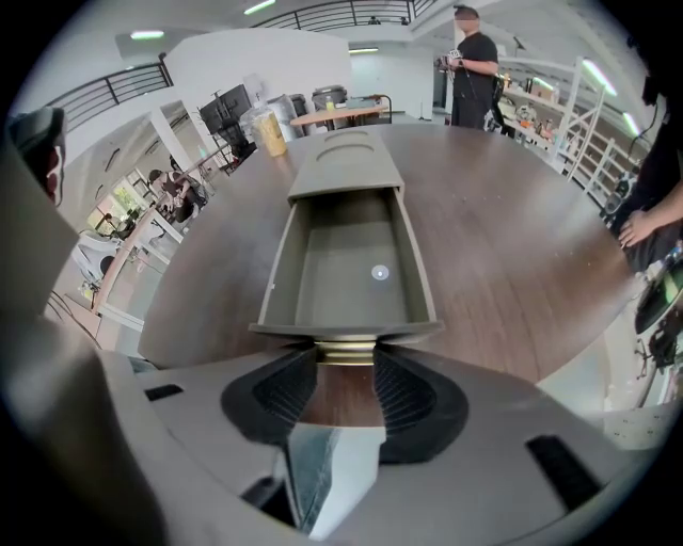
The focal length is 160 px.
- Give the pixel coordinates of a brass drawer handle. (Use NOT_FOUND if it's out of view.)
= (344, 350)
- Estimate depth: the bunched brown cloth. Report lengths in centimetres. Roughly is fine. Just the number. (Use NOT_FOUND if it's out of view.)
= NOT_FOUND
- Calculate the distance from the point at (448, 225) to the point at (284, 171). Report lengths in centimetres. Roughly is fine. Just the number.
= 40
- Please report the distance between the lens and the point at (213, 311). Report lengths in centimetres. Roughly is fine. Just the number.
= 18
